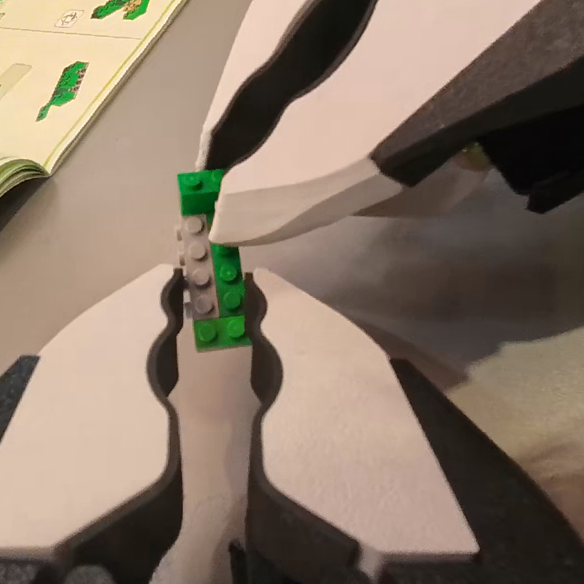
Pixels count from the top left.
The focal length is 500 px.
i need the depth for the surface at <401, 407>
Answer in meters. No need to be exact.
~0.09 meters
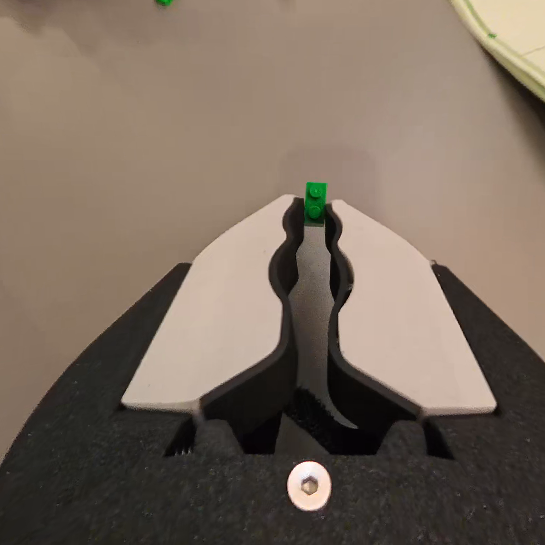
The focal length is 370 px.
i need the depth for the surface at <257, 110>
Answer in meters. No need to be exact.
~0.18 meters
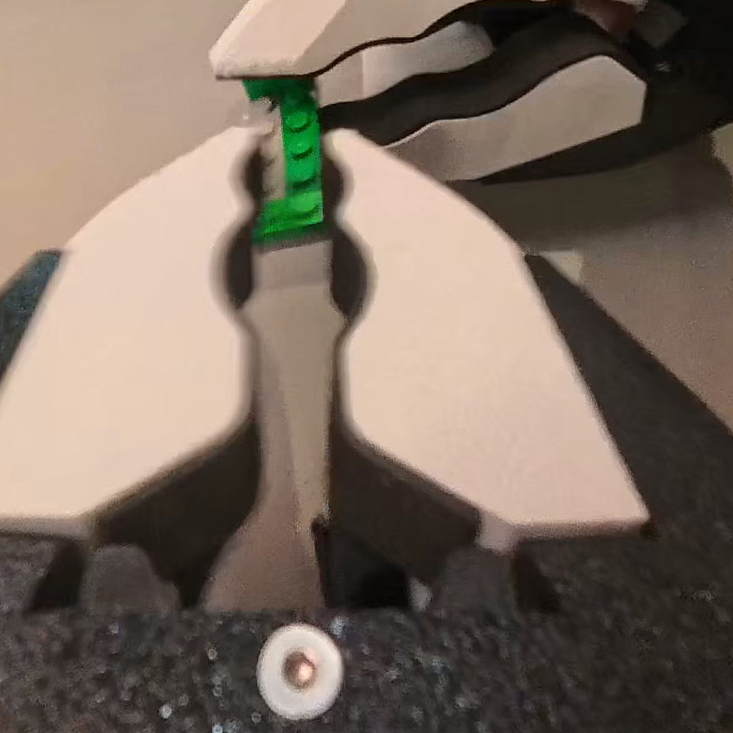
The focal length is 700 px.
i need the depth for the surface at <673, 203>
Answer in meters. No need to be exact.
~0.22 meters
